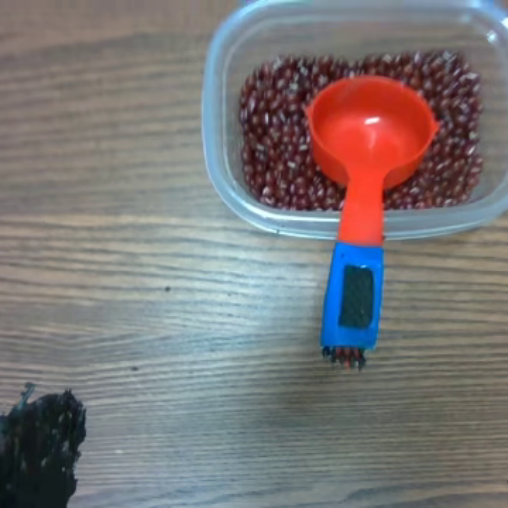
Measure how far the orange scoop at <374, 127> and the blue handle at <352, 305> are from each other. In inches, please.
4.7 in
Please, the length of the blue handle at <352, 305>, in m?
0.043 m
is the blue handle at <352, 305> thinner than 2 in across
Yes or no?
Yes
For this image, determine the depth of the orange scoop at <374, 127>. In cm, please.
26.0 cm
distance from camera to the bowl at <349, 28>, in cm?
23.6 cm
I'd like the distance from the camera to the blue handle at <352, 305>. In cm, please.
18.5 cm
